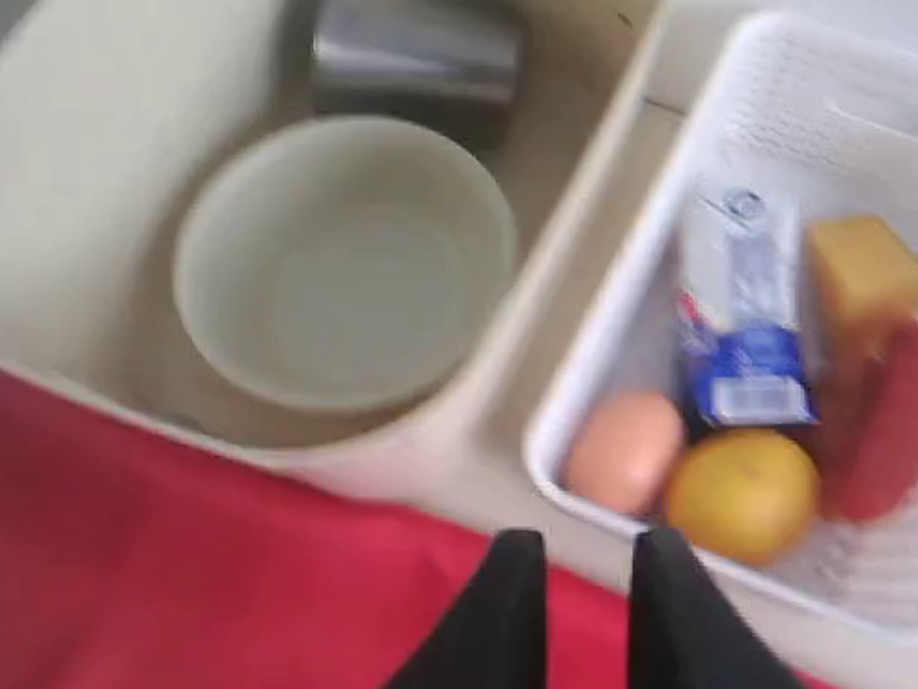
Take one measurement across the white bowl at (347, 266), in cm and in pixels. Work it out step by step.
Real size: about 12.9 cm
Edges: (260, 397), (423, 127)
Size in the image = sqrt((423 - 260)^2 + (397 - 127)^2) = 315 px
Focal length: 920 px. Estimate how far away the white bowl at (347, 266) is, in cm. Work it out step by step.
Distance = focal length * real size / size in the image = 920 * 12.9 / 315 = 37.7 cm
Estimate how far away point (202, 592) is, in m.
0.354
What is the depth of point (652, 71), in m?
0.419
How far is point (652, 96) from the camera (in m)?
0.434
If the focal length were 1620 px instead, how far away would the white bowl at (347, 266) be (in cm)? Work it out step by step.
Distance = focal length * real size / size in the image = 1620 * 12.9 / 315 = 66.3 cm
